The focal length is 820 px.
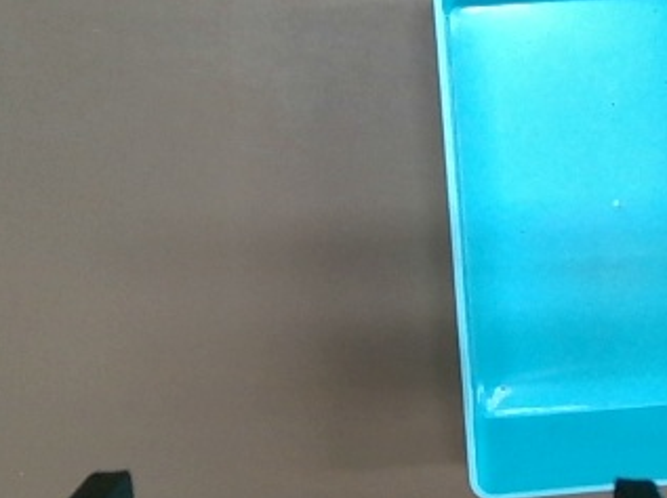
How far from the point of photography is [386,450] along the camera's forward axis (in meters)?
0.606

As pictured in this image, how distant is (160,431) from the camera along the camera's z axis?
0.623 metres

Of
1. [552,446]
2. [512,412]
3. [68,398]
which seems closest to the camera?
[552,446]

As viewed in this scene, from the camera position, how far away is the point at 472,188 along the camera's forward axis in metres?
0.560

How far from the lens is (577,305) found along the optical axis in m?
0.567

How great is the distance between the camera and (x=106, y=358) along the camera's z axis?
61.6 centimetres

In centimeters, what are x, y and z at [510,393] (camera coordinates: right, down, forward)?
(12.9, 10.5, 58.5)

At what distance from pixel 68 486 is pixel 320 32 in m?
0.382

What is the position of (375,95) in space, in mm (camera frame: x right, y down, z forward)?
(30, -106, 557)

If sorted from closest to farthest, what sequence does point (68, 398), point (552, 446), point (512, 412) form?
point (552, 446) < point (512, 412) < point (68, 398)

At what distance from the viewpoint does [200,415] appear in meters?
0.617

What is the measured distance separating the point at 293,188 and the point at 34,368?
0.762ft

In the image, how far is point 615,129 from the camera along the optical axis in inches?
21.27

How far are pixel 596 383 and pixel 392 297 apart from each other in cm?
16.1

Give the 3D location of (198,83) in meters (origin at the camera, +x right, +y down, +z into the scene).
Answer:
(-0.091, -0.115, 0.570)

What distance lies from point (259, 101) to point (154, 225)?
4.56 inches

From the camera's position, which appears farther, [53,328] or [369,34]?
[53,328]

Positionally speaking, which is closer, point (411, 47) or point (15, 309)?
point (411, 47)

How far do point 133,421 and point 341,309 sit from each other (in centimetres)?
17.5

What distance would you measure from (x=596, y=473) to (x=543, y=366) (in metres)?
0.097

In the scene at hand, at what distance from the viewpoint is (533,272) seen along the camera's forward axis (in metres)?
0.566

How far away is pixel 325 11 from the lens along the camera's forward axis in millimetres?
550

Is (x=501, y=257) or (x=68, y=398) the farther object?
(x=68, y=398)
